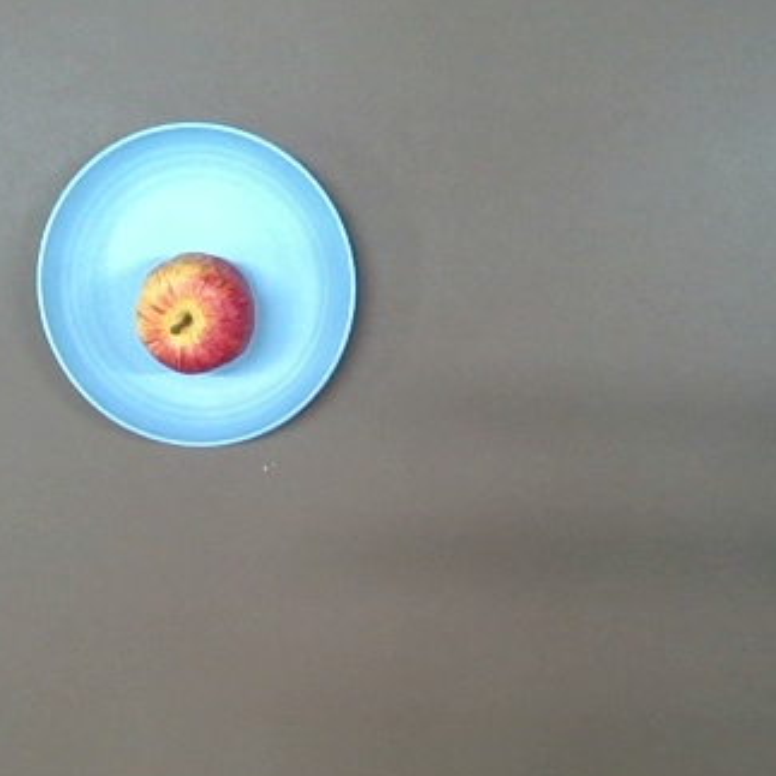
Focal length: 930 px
Compared with the blue plate seen at (183, 188), is the apple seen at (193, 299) the object that calls for a narrower grip from the robot hand? Format: JSON
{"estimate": "yes"}
If a hook dragged the apple horizontally until it reached the nearer side edge of the picture, would it move left or right? Format: JSON
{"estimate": "left"}
If held right in front of the wrist camera, which would block less of the view, the apple or the blue plate seen at (183, 188)? Format: JSON
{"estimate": "the apple"}
